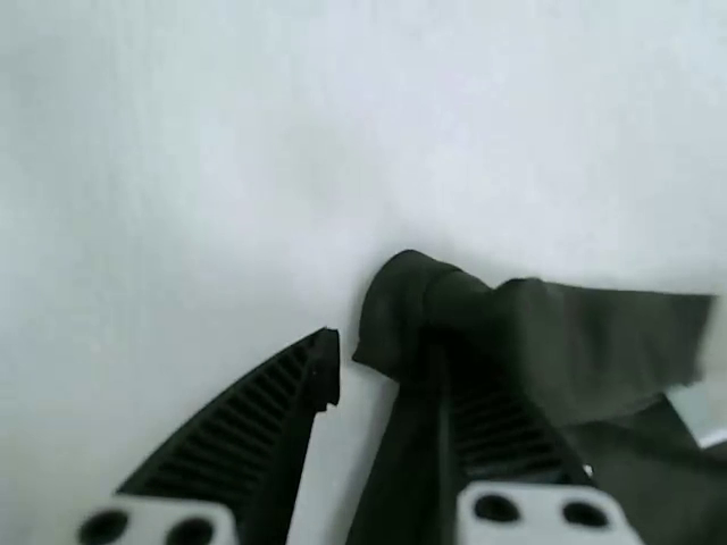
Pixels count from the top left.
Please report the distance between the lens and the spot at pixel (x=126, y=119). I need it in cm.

13 cm

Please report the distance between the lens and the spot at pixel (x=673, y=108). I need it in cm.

13 cm

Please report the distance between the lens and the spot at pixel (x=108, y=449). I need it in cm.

13 cm

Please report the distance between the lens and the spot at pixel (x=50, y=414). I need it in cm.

13 cm

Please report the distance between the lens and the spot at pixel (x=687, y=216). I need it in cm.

13 cm

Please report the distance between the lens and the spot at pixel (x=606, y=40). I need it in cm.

13 cm

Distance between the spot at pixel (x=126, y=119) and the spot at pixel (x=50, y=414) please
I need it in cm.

8 cm

